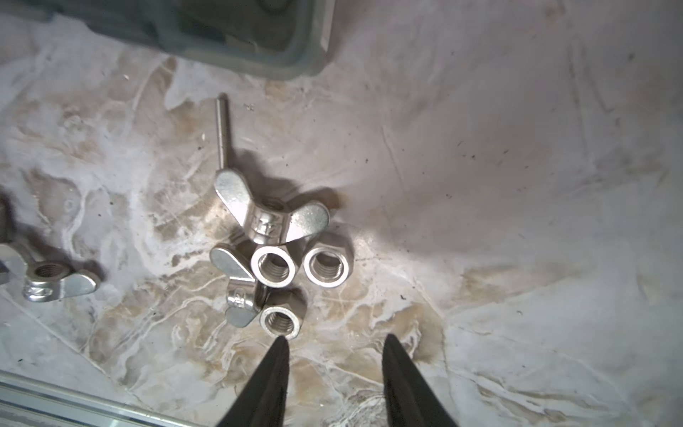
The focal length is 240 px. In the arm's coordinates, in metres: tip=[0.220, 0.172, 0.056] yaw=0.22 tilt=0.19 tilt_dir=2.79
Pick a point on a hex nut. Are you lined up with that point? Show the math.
Hex nut: pixel (328, 258)
Spot straight below the gripper: (345, 284)
Gap right in the picture ≈ -0.010 m
Gap up in the picture ≈ 0.011 m
Picture right, in the arm's axes = (cos(yaw), sin(yaw)) = (cos(0.22), sin(0.22)) = (0.976, 0.218)
Picture up, in the arm's axes = (-sin(yaw), cos(yaw)) = (-0.218, 0.976)
Move = gap right · picture right + gap up · picture up = -0.010 · (0.976, 0.218) + 0.011 · (-0.218, 0.976) = (-0.012, 0.009) m
Goal = tip + move = (0.220, 0.172) + (-0.012, 0.009) = (0.208, 0.181) m
Length of the move = √((-0.012)² + 0.009²) = 0.015 m
Lined up (within 0.02 m)? 0.015 < 0.02, so yes
